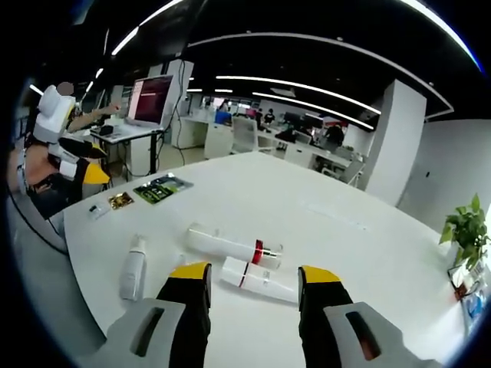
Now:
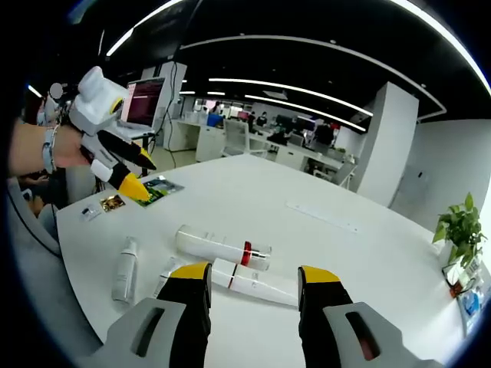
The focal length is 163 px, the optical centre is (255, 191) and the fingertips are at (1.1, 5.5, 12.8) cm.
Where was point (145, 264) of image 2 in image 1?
[154, 262]
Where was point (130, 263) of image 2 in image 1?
[139, 261]
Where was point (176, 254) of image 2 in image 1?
[185, 252]
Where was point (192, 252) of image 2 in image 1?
[202, 250]
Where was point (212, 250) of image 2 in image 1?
[223, 248]
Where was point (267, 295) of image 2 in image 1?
[279, 294]
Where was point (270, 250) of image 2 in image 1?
[281, 248]
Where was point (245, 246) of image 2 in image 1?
[256, 244]
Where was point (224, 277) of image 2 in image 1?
[235, 275]
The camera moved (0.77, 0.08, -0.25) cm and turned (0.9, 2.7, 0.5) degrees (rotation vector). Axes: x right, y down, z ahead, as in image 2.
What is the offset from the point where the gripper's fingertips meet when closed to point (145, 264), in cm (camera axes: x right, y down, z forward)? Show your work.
In image 1: (154, 262)
Lens distortion: too large to triangulate
Depth by eye ≈ 19.9 cm
Right of the camera ≈ -17.9 cm
Down from the camera ≈ 11.7 cm
Offset = (right, down, depth) - fingertips = (-17.9, 11.7, 19.9) - (1.1, 5.5, 12.8) = (-19.0, 6.2, 7.1) cm
Between the fingers? no
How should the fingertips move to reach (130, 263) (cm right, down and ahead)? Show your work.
In image 1: (139, 261)
Lens distortion: too large to triangulate
Depth by eye ≈ 16.7 cm
Right of the camera ≈ -18.2 cm
Down from the camera ≈ 10.4 cm
Offset = (right, down, depth) - fingertips = (-18.2, 10.4, 16.7) - (1.1, 5.5, 12.8) = (-19.3, 4.9, 3.9) cm
Between the fingers? no
